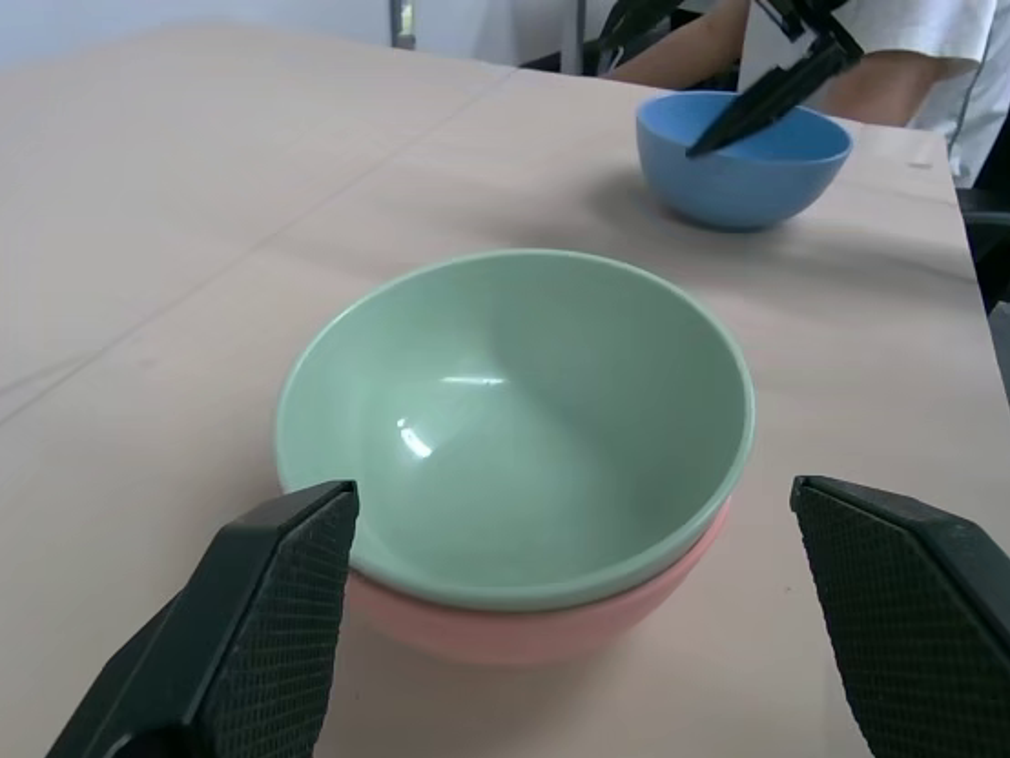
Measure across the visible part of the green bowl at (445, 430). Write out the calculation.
True span: about 13.3 cm
Edges: (276, 430), (752, 430)
Apparent span = 752 - 276 = 476 px
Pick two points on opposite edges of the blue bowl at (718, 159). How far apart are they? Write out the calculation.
True span: about 11.5 cm
Edges: (639, 143), (830, 182)
Apparent span = sqrt((830 - 639)^2 + (182 - 143)^2) = 195 px
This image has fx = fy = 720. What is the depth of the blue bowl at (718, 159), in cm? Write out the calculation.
Depth = focal length * true span / apparent span = 720 * 11.5 / 195 = 42.5 cm
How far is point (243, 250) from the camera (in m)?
0.41
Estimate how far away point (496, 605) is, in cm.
16.2
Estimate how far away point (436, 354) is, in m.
0.27
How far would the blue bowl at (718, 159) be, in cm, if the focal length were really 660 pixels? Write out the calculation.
Depth = focal length * true span / apparent span = 660 * 11.5 / 195 = 38.9 cm
